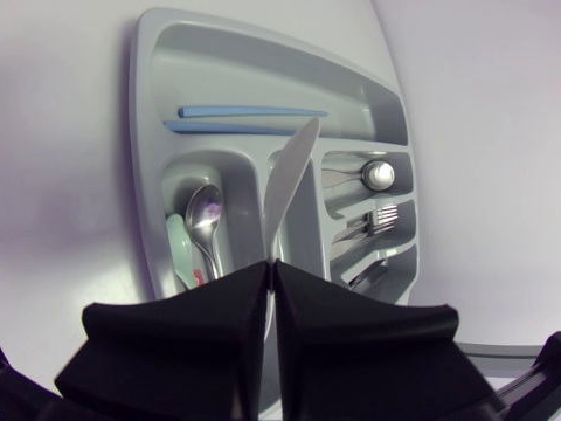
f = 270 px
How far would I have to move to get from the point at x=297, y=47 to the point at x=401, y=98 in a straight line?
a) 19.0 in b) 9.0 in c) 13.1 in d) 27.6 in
b

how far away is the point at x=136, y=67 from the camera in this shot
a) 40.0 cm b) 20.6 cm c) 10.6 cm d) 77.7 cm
c

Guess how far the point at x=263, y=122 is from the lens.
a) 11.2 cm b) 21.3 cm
b

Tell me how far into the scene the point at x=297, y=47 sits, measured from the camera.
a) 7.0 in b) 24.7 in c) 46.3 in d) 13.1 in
a

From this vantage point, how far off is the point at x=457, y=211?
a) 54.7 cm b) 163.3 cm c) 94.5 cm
a

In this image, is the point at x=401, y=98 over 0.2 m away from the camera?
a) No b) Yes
b

